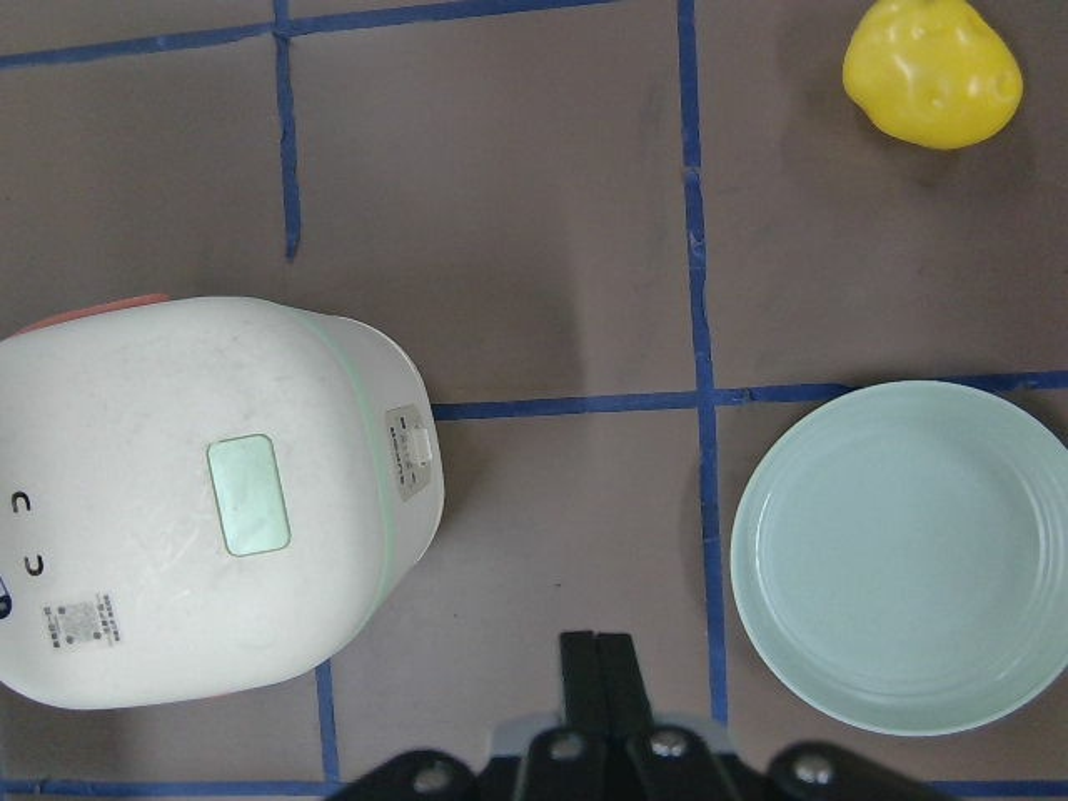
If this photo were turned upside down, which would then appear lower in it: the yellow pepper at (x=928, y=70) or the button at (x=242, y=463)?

the yellow pepper

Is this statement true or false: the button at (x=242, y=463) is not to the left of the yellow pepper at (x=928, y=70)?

false

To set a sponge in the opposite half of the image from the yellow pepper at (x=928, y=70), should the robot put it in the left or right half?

left

